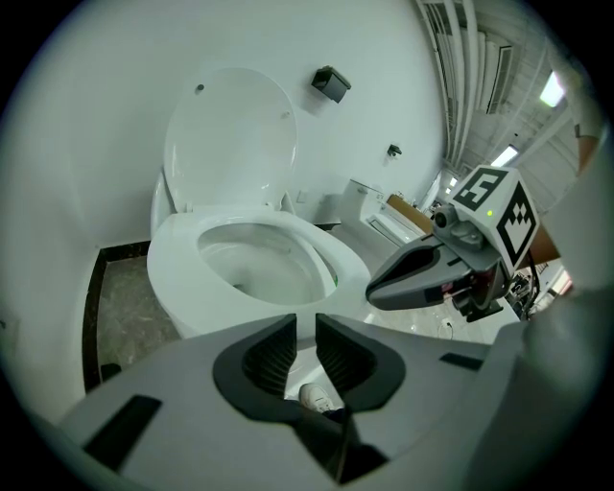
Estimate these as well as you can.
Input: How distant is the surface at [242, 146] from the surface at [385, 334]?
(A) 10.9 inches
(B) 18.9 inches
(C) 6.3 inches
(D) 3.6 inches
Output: (B)
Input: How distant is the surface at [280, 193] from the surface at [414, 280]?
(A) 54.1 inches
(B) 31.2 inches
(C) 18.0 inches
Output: (C)
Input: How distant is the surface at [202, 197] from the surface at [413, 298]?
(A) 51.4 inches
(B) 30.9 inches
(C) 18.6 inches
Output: (C)
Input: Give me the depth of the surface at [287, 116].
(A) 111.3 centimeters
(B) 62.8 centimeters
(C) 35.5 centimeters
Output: (C)
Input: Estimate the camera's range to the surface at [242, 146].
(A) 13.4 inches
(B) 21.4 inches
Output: (A)
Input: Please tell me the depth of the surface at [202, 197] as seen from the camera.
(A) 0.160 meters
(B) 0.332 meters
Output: (B)
